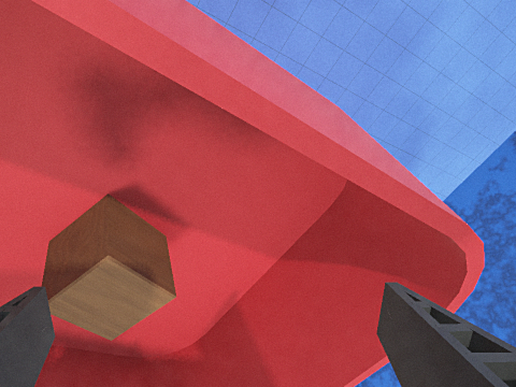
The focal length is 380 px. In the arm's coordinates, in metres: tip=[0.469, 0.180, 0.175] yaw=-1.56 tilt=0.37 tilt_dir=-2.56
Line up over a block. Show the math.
Block: pixel (108, 270)
Going straight down, the gripper lands at: (174, 157)
Offset right in the picture ≈ -0.034 m
Offset up in the picture ≈ -0.023 m
Picture right, in the arm's axes = (cos(yaw), sin(yaw)) = (cos(-1.56), sin(-1.56)) = (0.011, -1.000)
Picture up, in the arm's axes = (-sin(yaw), cos(yaw)) = (1.000, 0.011)
Move = offset right × picture right + offset up × picture up = -0.034 × (0.011, -1.000) + (-0.023) × (1.000, 0.011) = (-0.023, 0.034) m
Goal = tip + move = (0.469, 0.180) + (-0.023, 0.034) = (0.446, 0.214) m
Distance to move = √((-0.023)² + 0.034²) = 0.041 m
Lined up before the move (within 0.02 m)? 0.041 ≥ 0.02, so no
